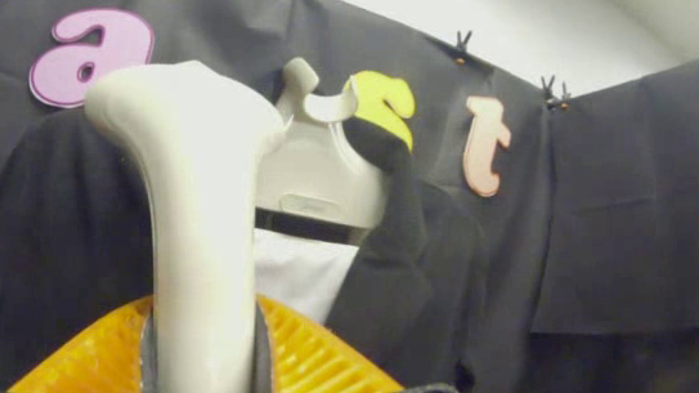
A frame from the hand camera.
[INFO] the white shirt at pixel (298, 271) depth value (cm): 26.8
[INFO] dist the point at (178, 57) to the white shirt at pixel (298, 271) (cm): 58.1
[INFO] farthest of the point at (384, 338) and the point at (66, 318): point at (384, 338)
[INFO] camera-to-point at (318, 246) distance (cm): 27.9
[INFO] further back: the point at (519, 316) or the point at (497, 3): point at (497, 3)
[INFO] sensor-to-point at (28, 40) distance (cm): 52.2
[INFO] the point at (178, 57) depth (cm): 66.1
